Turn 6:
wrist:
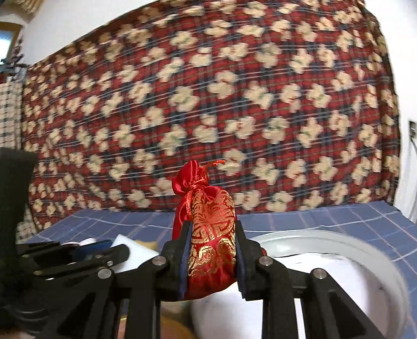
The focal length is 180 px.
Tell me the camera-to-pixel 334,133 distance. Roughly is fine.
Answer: 0.43 metres
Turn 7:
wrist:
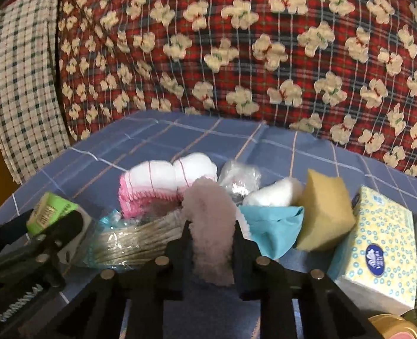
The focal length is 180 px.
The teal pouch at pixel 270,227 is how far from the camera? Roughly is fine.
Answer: 0.14 metres
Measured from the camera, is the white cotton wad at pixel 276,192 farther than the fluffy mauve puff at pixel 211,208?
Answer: Yes
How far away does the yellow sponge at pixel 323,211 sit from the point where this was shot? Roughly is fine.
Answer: 0.12 metres
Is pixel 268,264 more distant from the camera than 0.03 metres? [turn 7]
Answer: Yes
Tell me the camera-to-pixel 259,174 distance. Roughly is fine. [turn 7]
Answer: 0.22 metres
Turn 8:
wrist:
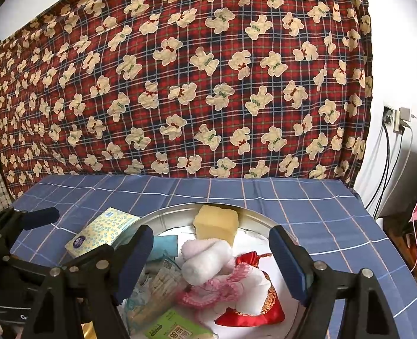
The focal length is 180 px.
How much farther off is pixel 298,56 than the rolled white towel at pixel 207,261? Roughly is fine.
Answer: 0.19 metres
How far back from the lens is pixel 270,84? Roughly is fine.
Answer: 0.43 metres
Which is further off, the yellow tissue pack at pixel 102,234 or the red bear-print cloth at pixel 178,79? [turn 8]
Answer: The red bear-print cloth
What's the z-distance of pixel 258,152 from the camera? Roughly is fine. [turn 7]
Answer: 0.30 metres
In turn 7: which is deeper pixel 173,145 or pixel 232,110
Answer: Pixel 232,110
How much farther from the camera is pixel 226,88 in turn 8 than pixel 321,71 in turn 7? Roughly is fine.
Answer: 0.16 metres
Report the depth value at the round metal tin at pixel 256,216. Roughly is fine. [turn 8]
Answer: 0.29 metres
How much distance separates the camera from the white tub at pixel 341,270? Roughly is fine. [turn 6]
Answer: 0.20 metres
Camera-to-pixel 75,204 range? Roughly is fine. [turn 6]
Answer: 0.65 metres
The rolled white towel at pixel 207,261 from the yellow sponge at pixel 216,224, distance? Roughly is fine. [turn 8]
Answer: 0.09 metres
